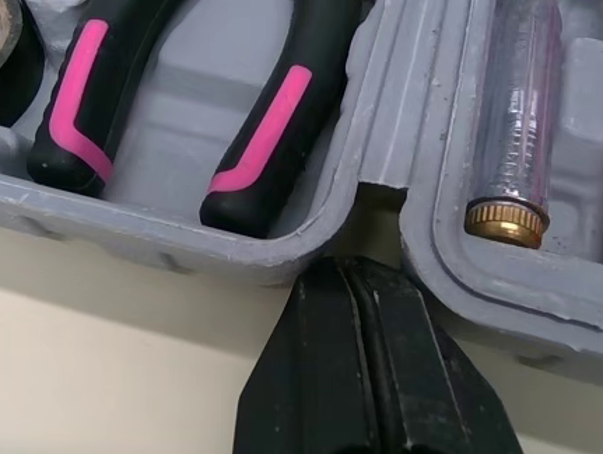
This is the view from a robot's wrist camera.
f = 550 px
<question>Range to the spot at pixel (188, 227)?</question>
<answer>Depth: 8.7cm.</answer>
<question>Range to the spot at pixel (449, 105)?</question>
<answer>Depth: 9.4cm.</answer>
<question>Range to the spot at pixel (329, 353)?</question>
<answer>Depth: 6.8cm.</answer>
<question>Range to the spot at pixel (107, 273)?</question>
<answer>Depth: 9.8cm.</answer>
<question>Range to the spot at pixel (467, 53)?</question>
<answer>Depth: 9.7cm.</answer>
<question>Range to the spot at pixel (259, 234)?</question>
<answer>Depth: 9.0cm.</answer>
